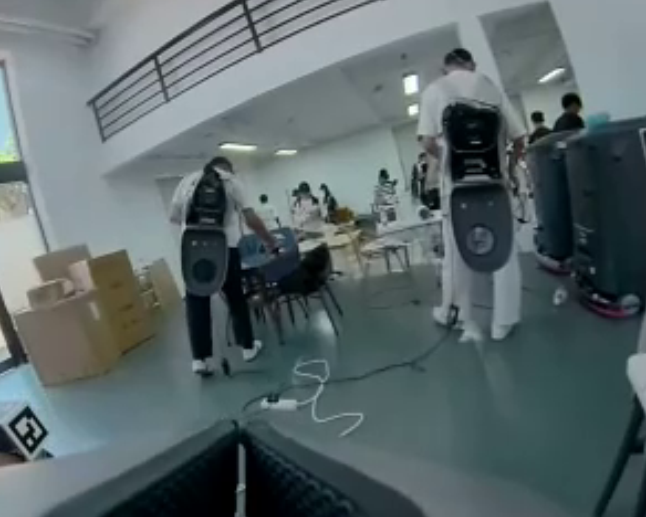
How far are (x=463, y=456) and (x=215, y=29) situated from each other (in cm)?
460.8

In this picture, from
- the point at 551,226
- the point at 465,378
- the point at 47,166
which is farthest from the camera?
the point at 47,166

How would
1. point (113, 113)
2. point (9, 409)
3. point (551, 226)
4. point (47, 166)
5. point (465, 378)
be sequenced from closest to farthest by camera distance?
point (9, 409) < point (465, 378) < point (551, 226) < point (47, 166) < point (113, 113)

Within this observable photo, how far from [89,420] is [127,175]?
4422mm

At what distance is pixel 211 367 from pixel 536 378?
2.007 m

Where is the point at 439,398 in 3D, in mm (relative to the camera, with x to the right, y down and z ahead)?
(571, 660, 1550)

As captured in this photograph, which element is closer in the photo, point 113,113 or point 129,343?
point 129,343

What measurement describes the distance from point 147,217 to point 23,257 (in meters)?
2.250

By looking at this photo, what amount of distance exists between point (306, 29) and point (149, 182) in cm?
384.7

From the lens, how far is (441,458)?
1.190m

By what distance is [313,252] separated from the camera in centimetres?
239.2

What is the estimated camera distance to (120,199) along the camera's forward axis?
15.598ft

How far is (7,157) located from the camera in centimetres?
317.8

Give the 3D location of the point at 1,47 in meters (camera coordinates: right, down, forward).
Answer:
(-4.222, -3.024, 2.789)

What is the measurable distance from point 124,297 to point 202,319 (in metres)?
1.552

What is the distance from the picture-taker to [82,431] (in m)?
1.644

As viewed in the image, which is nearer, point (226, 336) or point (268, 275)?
point (268, 275)

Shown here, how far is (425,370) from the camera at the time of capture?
71.13 inches

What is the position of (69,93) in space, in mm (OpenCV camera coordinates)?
(-3776, -2627, 3903)

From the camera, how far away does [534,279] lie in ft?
8.495

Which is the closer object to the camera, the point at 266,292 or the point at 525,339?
the point at 525,339

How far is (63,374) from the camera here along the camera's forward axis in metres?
2.450

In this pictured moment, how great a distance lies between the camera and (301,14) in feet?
10.590
